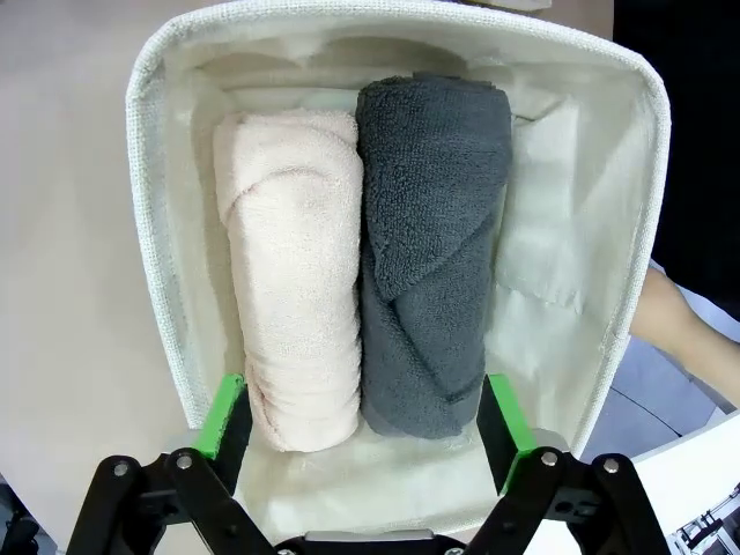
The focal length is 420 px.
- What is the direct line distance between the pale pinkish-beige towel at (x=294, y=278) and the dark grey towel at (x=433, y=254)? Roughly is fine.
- approximately 3 inches
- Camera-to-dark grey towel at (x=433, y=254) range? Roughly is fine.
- approximately 8 inches
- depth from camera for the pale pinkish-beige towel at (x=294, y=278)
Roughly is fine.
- approximately 7 inches
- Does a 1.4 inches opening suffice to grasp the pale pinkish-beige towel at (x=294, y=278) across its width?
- no
